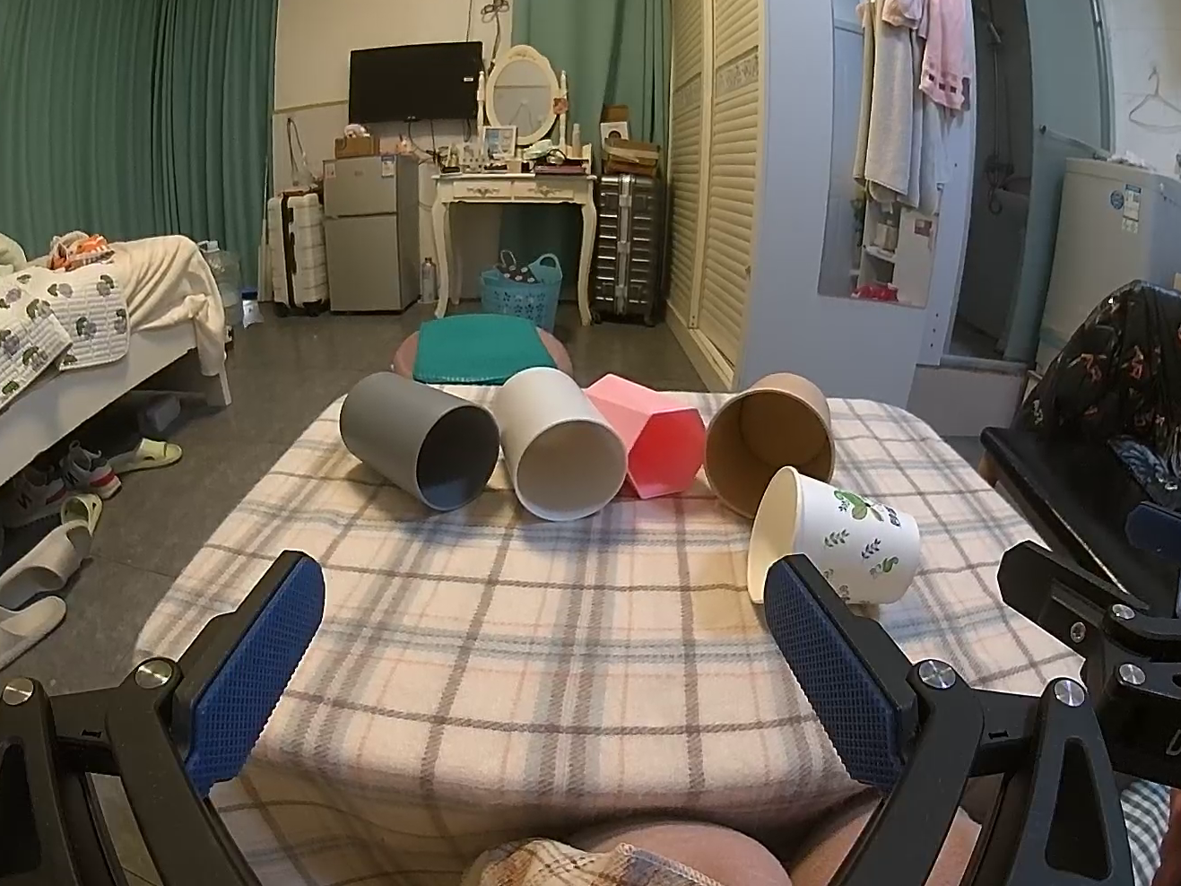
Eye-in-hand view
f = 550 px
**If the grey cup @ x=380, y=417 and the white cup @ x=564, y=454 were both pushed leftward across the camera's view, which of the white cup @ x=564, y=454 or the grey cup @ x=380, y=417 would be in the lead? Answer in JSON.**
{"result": "the grey cup"}

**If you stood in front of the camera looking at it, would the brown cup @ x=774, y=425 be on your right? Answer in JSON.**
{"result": "no"}

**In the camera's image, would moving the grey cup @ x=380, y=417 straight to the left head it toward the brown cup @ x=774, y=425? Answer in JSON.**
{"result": "no"}

